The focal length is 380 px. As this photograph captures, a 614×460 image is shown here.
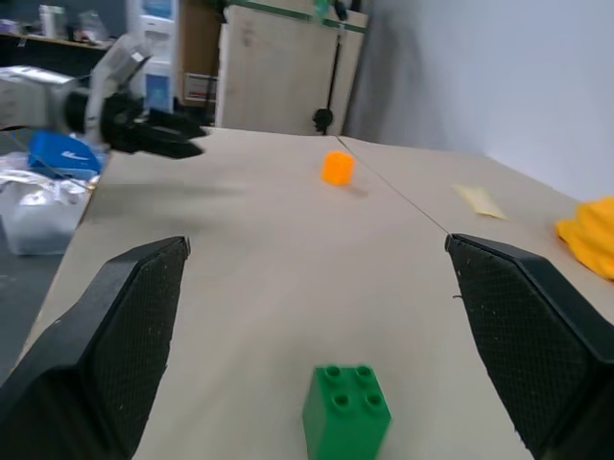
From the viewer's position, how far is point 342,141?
0.759 meters

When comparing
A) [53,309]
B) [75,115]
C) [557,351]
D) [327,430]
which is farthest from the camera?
[75,115]

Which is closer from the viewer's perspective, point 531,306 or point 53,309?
point 531,306

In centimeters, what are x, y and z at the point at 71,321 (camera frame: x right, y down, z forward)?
(-3.7, 1.5, 6.1)

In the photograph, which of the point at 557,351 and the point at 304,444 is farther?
the point at 304,444

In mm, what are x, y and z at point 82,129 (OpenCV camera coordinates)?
(-210, -95, 360)

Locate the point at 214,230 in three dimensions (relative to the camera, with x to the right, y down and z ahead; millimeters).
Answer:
(-81, 2, 357)

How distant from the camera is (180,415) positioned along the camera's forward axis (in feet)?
0.620

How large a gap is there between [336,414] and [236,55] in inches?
48.84

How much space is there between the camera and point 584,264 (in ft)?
1.478

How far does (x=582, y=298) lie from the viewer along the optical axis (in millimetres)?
67

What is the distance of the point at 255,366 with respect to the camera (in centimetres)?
22.5

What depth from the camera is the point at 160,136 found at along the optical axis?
0.368m

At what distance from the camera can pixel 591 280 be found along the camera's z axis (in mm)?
417

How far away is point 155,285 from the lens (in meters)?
0.080

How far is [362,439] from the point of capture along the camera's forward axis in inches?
6.77

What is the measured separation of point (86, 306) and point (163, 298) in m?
0.021

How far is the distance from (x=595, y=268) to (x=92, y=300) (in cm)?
53.7

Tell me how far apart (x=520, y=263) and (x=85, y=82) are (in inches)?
16.05

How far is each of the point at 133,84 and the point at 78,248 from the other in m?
0.170

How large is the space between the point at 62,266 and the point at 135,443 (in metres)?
0.248

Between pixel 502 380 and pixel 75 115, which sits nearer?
pixel 502 380

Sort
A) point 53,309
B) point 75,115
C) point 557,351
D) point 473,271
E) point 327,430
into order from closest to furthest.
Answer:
point 557,351, point 473,271, point 327,430, point 53,309, point 75,115
